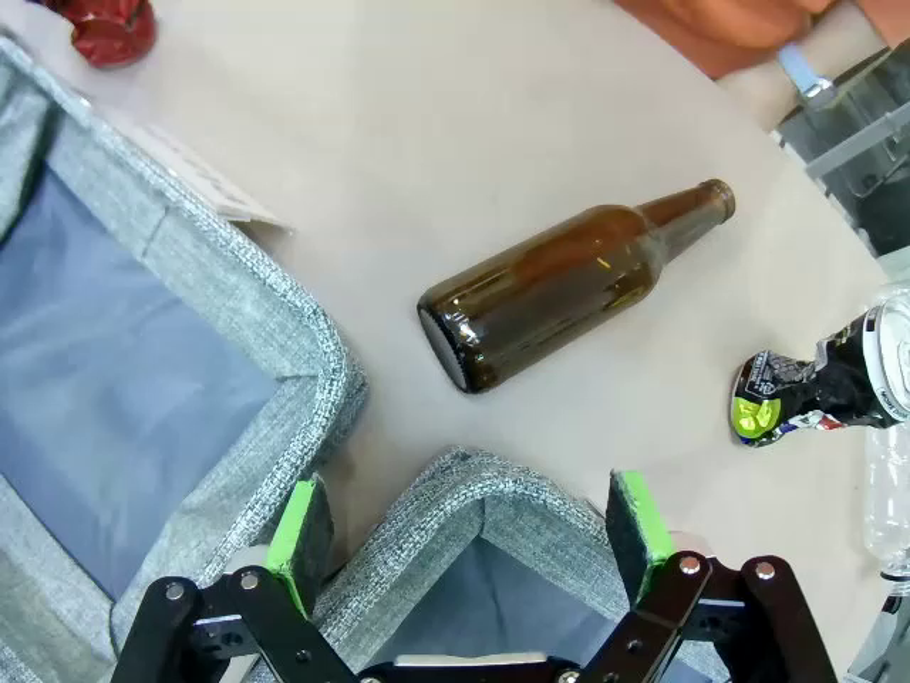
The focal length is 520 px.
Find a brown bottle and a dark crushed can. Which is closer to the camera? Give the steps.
Brown bottle: at (504, 313), depth ≈ 22.0 cm
Dark crushed can: at (855, 383), depth ≈ 18.6 cm
Compare the depths: 18.6 < 22.0
Answer: dark crushed can
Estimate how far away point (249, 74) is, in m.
0.27
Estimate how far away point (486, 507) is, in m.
0.24
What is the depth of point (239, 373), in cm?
24.0
